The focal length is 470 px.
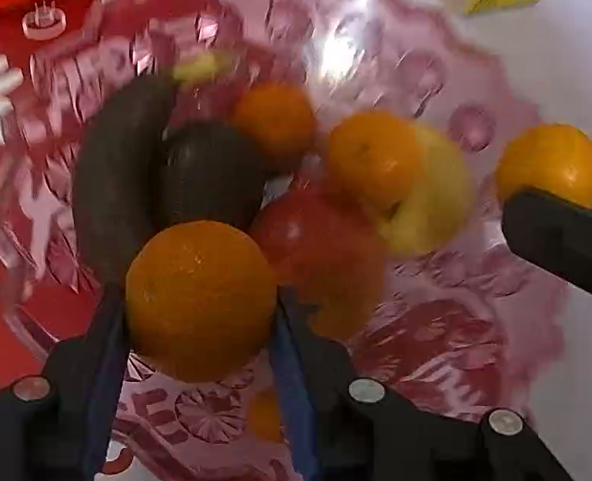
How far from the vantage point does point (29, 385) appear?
0.236 ft

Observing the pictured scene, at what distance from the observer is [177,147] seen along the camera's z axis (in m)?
0.194

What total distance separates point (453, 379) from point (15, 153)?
21.3 centimetres

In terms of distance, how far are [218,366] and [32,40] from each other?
27.9 cm

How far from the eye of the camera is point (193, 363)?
0.103 metres

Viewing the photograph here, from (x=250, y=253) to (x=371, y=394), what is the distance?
0.148 ft

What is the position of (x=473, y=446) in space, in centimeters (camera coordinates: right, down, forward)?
(3.4, 3.8, 7.7)

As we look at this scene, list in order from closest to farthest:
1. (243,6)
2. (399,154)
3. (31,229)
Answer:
(31,229), (399,154), (243,6)

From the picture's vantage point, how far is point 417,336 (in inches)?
8.64

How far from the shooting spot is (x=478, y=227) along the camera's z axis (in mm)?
238

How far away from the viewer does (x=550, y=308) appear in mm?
193

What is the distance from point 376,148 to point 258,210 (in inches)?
2.31

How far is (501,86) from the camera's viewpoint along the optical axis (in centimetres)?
24.1

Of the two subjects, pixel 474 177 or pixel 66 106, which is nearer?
pixel 66 106

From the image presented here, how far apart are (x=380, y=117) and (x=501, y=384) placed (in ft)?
0.418

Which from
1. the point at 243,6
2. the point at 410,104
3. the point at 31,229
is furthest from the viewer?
the point at 410,104

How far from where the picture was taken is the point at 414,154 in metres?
0.190

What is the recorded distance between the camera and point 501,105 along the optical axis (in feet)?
0.793

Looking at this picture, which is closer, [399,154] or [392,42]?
[399,154]

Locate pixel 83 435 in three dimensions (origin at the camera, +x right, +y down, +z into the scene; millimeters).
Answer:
(-33, 33, 68)

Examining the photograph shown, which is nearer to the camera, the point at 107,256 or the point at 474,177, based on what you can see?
the point at 107,256

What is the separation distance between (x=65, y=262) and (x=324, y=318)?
0.107 meters

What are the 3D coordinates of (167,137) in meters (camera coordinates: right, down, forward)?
(-0.056, -0.045, 0.198)
